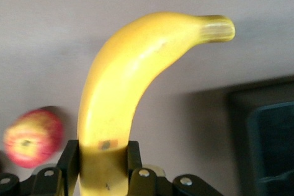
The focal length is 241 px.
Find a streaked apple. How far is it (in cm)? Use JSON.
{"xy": [33, 137], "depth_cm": 30.2}
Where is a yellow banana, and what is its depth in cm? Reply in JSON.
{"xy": [128, 75], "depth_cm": 14.2}
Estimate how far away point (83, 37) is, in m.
0.342
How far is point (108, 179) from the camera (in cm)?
14.6
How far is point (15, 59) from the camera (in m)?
0.355
